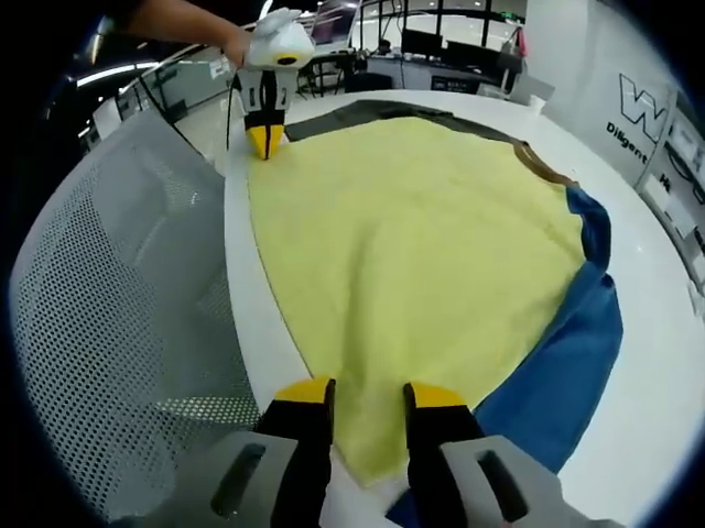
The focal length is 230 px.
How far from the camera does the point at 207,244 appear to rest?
175mm

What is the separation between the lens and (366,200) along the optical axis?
20.5 cm

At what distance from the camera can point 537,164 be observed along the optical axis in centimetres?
26.3

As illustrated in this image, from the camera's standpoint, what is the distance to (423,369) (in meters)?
0.124

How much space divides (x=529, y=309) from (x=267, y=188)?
0.272m

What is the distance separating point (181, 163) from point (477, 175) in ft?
1.143

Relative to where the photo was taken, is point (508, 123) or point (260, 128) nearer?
point (260, 128)

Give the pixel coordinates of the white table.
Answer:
[650,330]

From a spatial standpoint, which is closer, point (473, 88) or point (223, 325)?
point (223, 325)

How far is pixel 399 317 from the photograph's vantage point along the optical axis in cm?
14.3

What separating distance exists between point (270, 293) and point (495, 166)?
302 millimetres

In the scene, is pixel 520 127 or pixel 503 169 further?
pixel 520 127

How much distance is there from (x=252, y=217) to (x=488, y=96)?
2434 mm

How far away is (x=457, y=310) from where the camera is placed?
0.144 meters

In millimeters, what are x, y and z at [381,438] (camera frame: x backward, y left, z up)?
(-103, -8, -88)

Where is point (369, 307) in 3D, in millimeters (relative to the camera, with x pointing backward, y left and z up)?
(-147, -2, -20)

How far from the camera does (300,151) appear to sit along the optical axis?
0.885 ft

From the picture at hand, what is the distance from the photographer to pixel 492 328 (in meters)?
0.136
